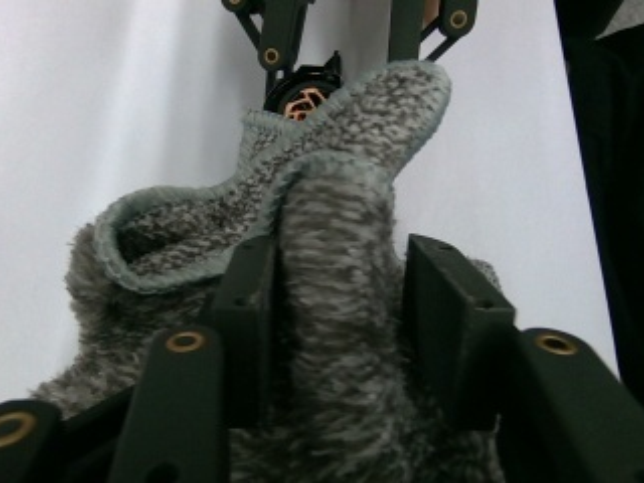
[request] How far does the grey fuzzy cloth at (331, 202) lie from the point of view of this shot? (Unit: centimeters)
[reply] Depth: 9.7 centimeters.
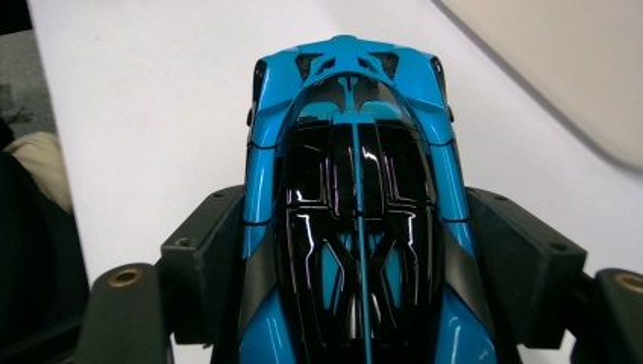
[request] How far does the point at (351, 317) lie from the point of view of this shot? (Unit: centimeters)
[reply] Depth: 7.3 centimeters.
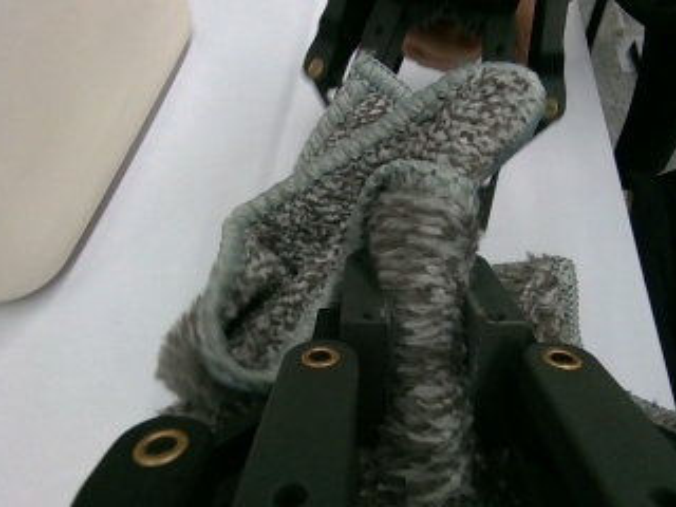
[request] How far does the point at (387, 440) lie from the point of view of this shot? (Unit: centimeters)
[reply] Depth: 7.8 centimeters.
